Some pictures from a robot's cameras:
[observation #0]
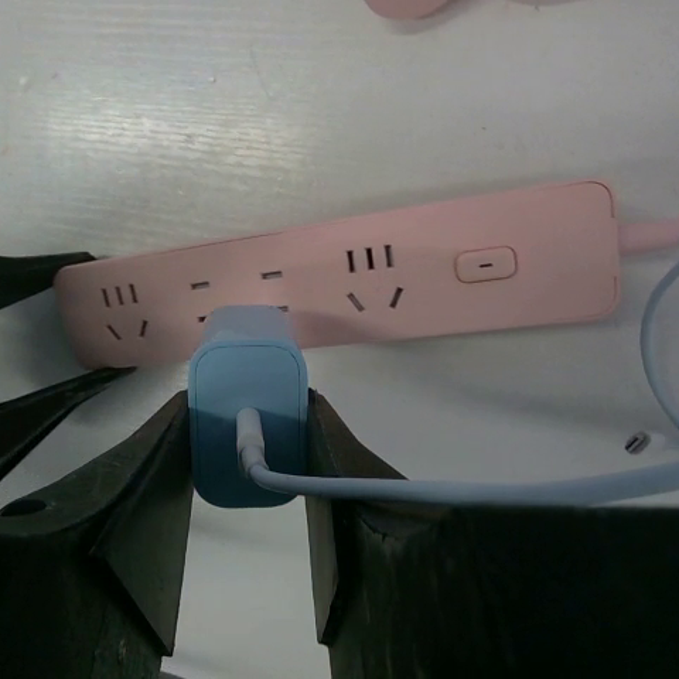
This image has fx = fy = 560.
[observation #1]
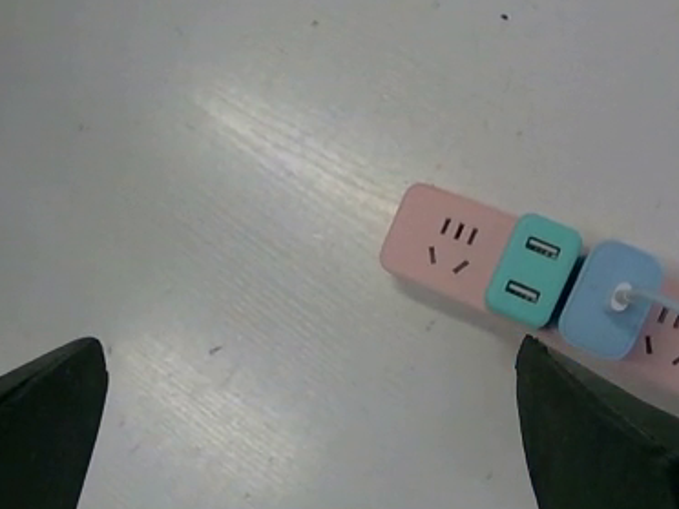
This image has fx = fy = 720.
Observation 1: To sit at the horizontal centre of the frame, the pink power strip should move left.
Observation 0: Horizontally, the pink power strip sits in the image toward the right.
